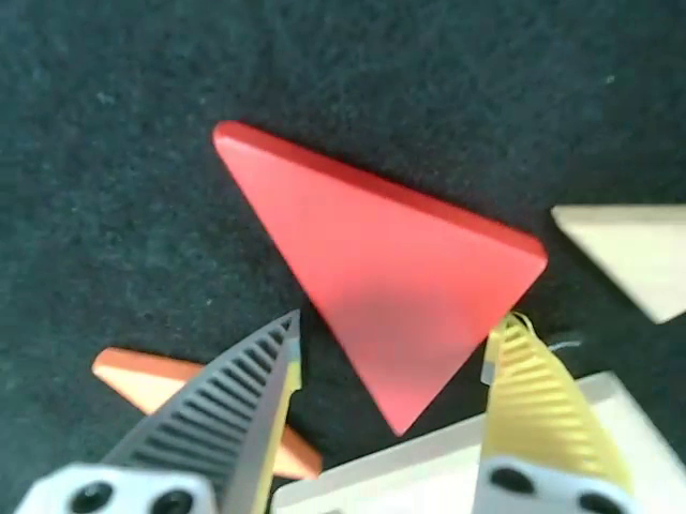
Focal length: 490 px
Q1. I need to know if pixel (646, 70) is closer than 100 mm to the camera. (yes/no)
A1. yes

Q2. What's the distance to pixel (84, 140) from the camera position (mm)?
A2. 99 mm

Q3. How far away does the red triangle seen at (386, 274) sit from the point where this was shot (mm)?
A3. 104 mm

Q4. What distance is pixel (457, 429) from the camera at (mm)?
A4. 138 mm

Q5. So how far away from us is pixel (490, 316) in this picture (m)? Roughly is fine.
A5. 0.11 m

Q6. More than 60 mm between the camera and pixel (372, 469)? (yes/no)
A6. yes

